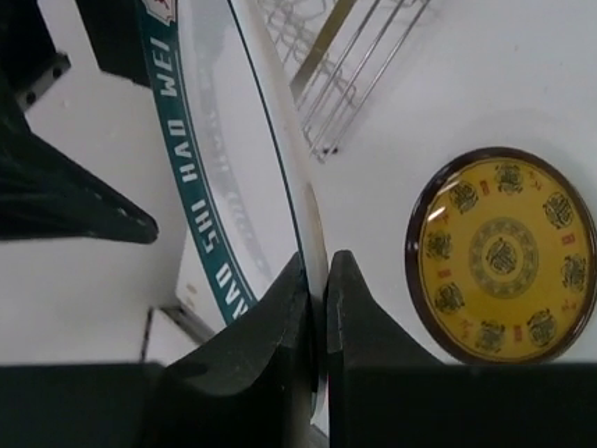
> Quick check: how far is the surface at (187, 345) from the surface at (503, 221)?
About 50.6 cm.
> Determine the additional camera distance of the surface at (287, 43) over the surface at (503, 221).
About 21.5 cm.
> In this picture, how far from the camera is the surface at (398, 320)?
About 45.3 cm.
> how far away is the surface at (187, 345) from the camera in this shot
About 75.3 cm.
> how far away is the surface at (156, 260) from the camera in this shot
About 84.9 cm.
